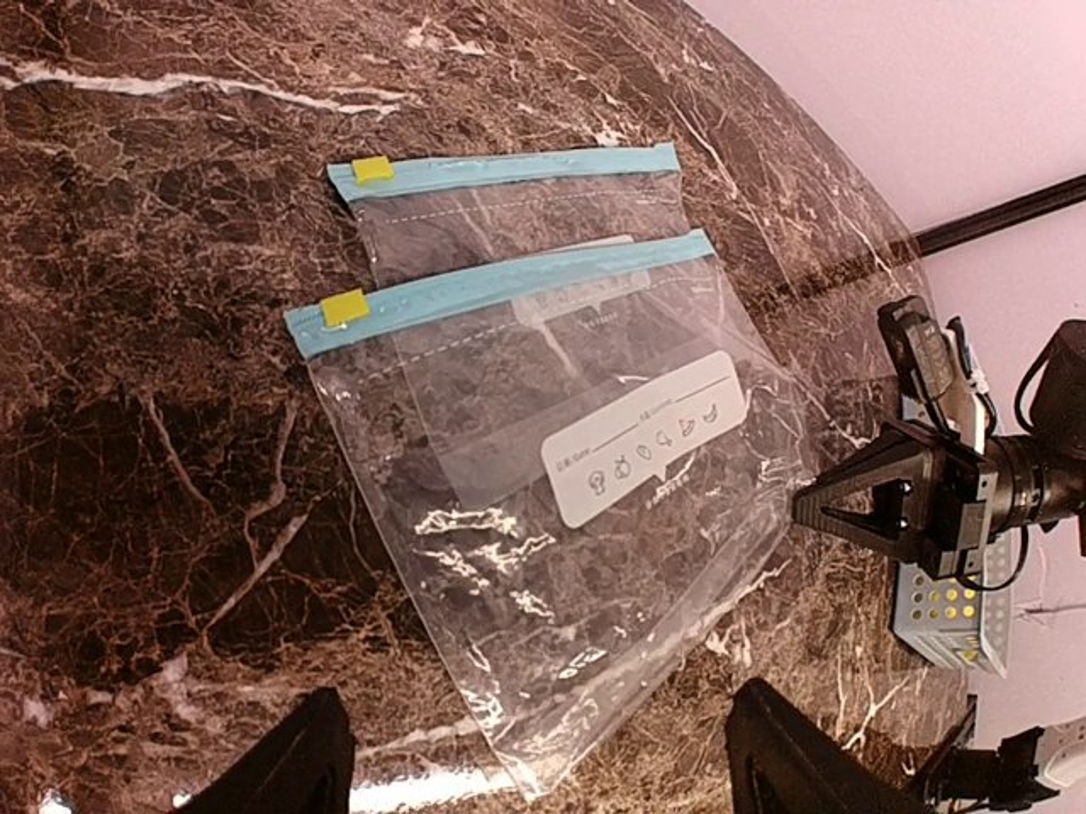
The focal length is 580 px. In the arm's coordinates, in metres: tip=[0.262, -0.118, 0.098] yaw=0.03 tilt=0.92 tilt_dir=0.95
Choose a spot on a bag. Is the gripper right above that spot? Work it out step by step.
Bag: at (616, 365)
Spot straight below the gripper: (358, 652)
Offset right in the picture ≈ 0.110 m
Offset up in the picture ≈ 0.111 m
Picture right, in the arm's axes = (cos(yaw), sin(yaw)) = (cos(0.03), sin(0.03)) = (1.000, 0.030)
Picture up, in the arm's axes = (-sin(yaw), cos(yaw)) = (-0.030, 1.000)
Move = offset right * picture right + offset up * picture up = 0.110 * (1.000, 0.030) + 0.111 * (-0.030, 1.000) = (0.107, 0.114) m
Target = tip + move = (0.262, -0.118) + (0.107, 0.114) = (0.369, -0.004) m
Length of the move = sqrt(0.107^2 + 0.114^2) = 0.156 m
Lined up (within 0.02 m)? 0.156 >= 0.02, so no
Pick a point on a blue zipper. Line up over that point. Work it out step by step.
Blue zipper: at (459, 292)
Spot straight below the gripper: (358, 652)
Offset right in the picture ≈ 0.032 m
Offset up in the picture ≈ 0.124 m
Picture right, in the arm's axes = (cos(yaw), sin(yaw)) = (cos(0.03), sin(0.03)) = (1.000, 0.030)
Picture up, in the arm's axes = (-sin(yaw), cos(yaw)) = (-0.030, 1.000)
Move = offset right * picture right + offset up * picture up = 0.032 * (1.000, 0.030) + 0.124 * (-0.030, 1.000) = (0.028, 0.125) m
Target = tip + move = (0.262, -0.118) + (0.028, 0.125) = (0.290, 0.007) m
Length of the move = sqrt(0.028^2 + 0.125^2) = 0.128 m
Already lined up (within 0.02 m)? 0.128 >= 0.02, so no
